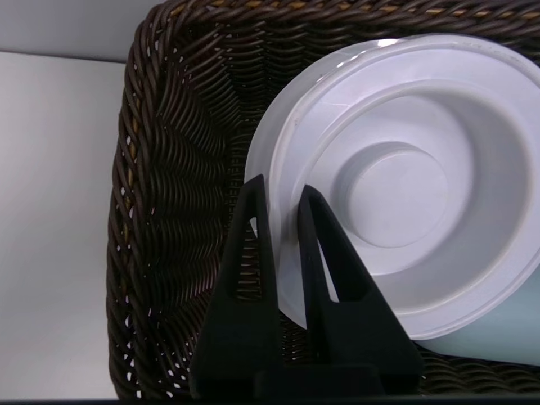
point (441, 271) z-depth:
0.175 meters.
point (460, 343) z-depth:
0.182 meters.
point (62, 57) z-depth:
0.277 meters.
point (82, 152) z-depth:
0.264 meters.
point (415, 156) z-depth:
0.159 meters.
point (292, 301) z-depth:
0.155 meters.
